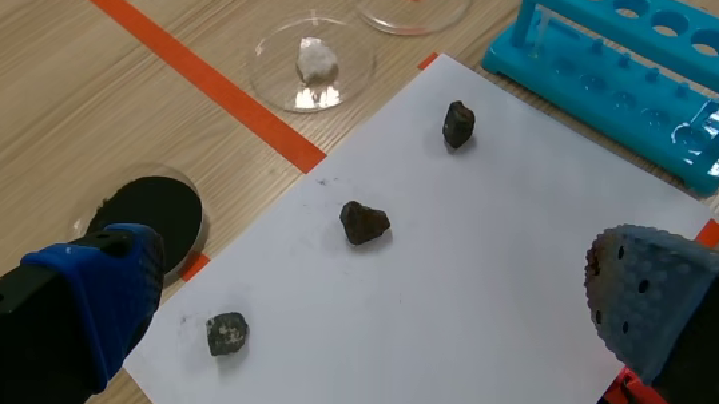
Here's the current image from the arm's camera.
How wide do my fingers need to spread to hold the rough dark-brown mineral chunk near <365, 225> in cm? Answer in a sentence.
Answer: From the image, the width of the rough dark-brown mineral chunk near <365, 225> is estimated at 2.5 centimetres.
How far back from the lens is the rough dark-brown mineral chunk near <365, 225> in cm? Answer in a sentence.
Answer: The range from the camera to the rough dark-brown mineral chunk near <365, 225> is 30.0 centimetres.
